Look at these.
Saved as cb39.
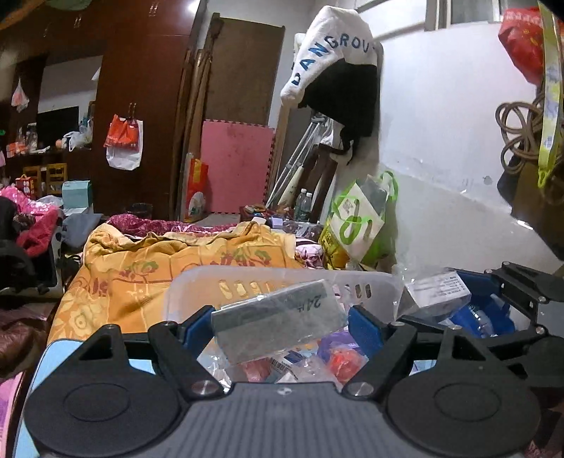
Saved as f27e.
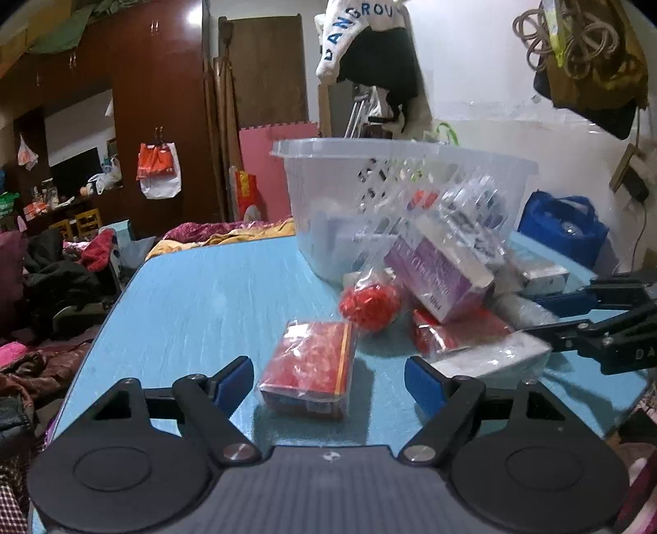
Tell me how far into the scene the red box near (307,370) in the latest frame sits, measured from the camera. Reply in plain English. From the lens, the red box near (307,370) in the latest frame is about 5.5 inches away.
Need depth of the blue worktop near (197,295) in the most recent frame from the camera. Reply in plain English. By my estimate, the blue worktop near (197,295) in the most recent frame is 10.7 inches from the camera.
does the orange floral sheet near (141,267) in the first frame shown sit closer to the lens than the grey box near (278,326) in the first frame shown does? no
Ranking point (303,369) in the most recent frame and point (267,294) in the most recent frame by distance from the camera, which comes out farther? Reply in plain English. For point (303,369) in the most recent frame versus point (267,294) in the most recent frame, the deeper object is point (267,294) in the most recent frame.
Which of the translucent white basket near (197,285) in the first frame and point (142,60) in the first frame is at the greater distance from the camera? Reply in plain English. Comparing how far the translucent white basket near (197,285) in the first frame and point (142,60) in the first frame are from the camera, the farther is point (142,60) in the first frame.
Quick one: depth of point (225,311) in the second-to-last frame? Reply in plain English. Point (225,311) in the second-to-last frame has a depth from the camera of 5.2 inches.
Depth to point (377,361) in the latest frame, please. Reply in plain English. The depth at point (377,361) in the latest frame is 7.6 inches.
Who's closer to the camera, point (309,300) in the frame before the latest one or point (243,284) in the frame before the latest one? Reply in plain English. Between point (309,300) in the frame before the latest one and point (243,284) in the frame before the latest one, the one closer to the camera is point (309,300) in the frame before the latest one.
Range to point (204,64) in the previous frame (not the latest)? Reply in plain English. The distance from the camera to point (204,64) in the previous frame (not the latest) is 77.2 inches.
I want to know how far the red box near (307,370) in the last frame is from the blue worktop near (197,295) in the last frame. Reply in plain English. Straight-line distance, the red box near (307,370) in the last frame to the blue worktop near (197,295) in the last frame: 7.0 inches.
